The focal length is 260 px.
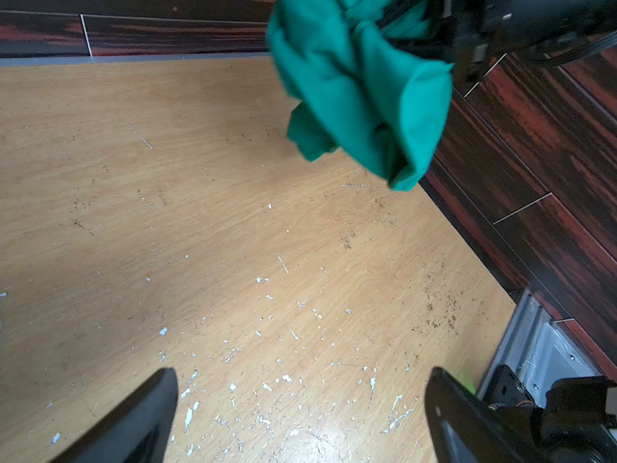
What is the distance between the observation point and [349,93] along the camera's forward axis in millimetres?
220

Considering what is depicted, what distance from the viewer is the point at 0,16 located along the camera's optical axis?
0.290 metres

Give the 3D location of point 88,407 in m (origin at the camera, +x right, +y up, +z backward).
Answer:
(-0.193, -0.144, -0.214)

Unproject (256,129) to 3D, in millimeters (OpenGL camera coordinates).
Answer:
(-95, 172, -462)

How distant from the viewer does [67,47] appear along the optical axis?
353 mm

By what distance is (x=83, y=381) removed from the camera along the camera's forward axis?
21.9 centimetres

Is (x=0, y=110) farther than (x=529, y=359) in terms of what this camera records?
No

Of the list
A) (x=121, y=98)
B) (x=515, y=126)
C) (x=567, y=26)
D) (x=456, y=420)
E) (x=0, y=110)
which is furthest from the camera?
(x=515, y=126)

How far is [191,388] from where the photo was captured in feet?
0.832

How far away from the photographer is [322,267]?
15.32 inches

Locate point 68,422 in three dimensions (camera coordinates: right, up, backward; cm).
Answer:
(-20.3, -15.1, -20.4)

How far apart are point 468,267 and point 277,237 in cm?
41.5

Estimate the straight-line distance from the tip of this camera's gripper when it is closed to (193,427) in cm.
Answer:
22.0

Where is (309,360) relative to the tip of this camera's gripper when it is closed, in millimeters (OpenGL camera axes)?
(8, -98, -227)

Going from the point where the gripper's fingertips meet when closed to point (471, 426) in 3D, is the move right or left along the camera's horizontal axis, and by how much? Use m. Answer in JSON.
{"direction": "right", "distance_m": 0.051}

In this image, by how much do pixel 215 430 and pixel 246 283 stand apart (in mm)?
144

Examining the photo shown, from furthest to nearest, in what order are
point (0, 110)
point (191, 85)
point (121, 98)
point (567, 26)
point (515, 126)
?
point (515, 126) > point (191, 85) > point (121, 98) > point (0, 110) > point (567, 26)

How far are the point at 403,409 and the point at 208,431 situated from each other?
24.8cm

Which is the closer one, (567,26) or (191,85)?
(567,26)

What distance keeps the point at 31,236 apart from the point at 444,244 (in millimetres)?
642

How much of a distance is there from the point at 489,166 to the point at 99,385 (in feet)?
2.222

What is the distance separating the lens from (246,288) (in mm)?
323

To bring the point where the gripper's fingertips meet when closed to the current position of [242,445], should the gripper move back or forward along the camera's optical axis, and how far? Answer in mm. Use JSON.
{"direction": "forward", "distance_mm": 160}

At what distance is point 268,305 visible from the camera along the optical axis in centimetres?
32.6

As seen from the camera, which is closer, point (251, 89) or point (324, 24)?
point (324, 24)

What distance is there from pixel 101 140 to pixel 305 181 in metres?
0.302

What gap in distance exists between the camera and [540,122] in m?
0.465
